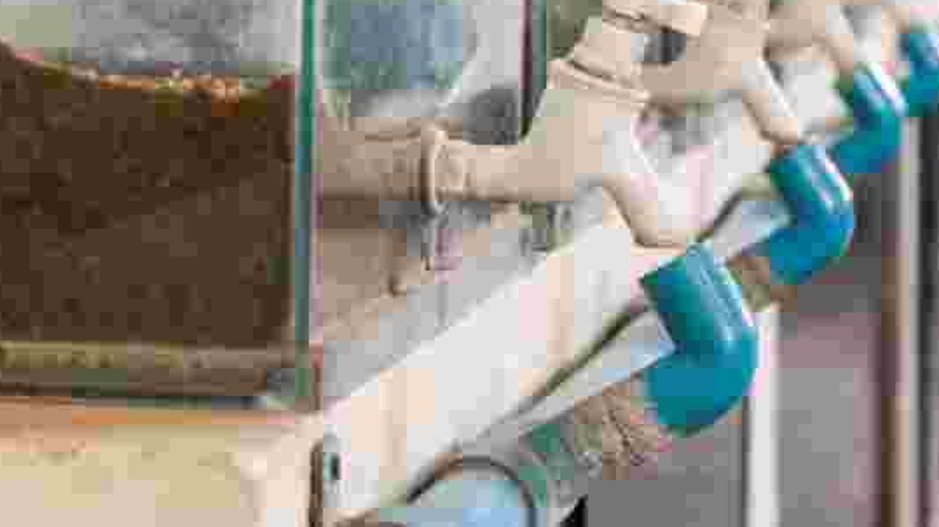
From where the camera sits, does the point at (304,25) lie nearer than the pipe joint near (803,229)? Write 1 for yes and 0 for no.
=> 1
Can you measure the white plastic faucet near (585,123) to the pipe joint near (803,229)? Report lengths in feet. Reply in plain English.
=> 1.2 ft
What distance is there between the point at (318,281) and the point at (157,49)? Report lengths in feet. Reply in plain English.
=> About 0.3 ft apart.
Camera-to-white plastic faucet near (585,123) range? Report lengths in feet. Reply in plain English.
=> Somewhere near 5.0 ft.
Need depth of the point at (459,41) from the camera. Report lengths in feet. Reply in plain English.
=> Roughly 5.1 ft.
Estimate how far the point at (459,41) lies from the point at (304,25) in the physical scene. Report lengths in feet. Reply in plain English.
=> 0.7 ft
